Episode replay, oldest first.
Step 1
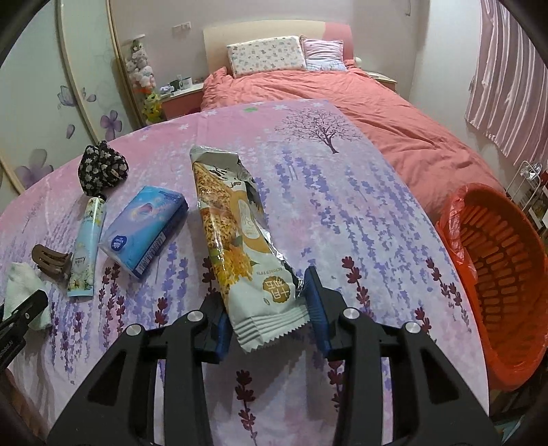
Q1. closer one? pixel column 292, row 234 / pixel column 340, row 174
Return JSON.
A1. {"result": "pixel column 292, row 234"}

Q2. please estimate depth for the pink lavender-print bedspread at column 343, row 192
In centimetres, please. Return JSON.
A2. {"result_cm": 17.1}

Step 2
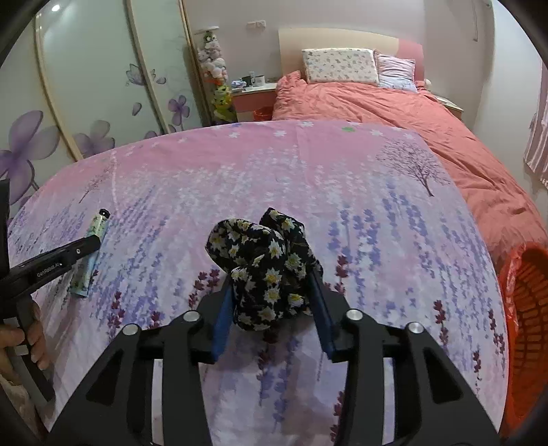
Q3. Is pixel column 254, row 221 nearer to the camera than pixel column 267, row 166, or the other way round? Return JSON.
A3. {"result": "pixel column 254, row 221"}

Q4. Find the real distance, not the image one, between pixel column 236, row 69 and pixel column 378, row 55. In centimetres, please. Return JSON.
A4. {"result_cm": 139.0}

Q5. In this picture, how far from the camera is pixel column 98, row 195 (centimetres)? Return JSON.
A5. {"result_cm": 27.3}

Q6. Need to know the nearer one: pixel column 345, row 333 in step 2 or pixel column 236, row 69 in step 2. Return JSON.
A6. {"result": "pixel column 345, row 333 in step 2"}

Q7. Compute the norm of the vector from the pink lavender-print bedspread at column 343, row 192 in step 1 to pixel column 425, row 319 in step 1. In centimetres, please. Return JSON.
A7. {"result_cm": 12.0}

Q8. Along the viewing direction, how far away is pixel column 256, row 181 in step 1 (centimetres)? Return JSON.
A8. {"result_cm": 18.4}

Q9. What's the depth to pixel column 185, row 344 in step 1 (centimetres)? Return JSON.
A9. {"result_cm": 5.9}

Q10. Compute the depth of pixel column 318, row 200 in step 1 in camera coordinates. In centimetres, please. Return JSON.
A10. {"result_cm": 16.6}

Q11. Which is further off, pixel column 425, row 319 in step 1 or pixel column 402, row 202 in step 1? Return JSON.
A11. {"result": "pixel column 402, row 202 in step 1"}

